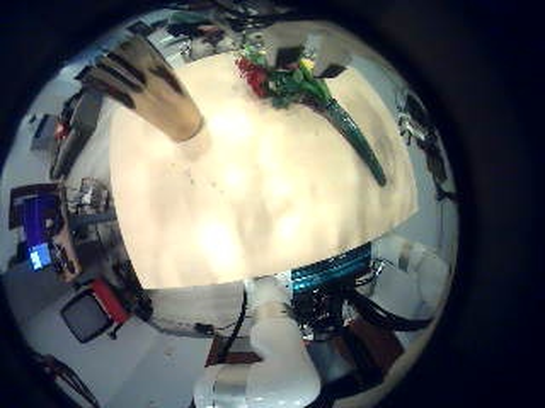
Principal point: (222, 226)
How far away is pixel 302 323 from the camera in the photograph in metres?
0.37

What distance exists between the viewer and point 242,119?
0.25 meters

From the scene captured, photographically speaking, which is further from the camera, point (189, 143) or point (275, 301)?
point (189, 143)

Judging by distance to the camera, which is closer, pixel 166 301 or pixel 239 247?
pixel 239 247

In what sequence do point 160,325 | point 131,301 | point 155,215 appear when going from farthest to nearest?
1. point 160,325
2. point 131,301
3. point 155,215

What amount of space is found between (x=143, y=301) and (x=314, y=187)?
6.508 ft

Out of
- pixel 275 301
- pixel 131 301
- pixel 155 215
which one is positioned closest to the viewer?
pixel 275 301

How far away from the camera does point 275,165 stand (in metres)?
0.26

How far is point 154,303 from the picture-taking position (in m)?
1.33

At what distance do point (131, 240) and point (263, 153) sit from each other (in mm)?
455

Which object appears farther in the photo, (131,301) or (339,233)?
(131,301)

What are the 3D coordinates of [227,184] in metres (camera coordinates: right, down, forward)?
(0.005, -0.096, 0.282)

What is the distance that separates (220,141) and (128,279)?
72.22 inches

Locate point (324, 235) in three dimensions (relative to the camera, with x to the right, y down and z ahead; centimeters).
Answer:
(24.2, 2.2, 26.1)

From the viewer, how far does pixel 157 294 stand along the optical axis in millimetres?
1290

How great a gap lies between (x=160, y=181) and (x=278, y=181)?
29.4 centimetres

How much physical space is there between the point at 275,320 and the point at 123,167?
0.57 m

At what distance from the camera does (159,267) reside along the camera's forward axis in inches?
13.97

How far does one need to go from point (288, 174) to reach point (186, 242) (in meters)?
0.30

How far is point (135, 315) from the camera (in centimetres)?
142.1

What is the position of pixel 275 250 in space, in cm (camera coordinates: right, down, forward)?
(11.9, 5.8, 28.9)

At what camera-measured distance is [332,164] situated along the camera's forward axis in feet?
0.75

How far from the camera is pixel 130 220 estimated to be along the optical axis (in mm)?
346
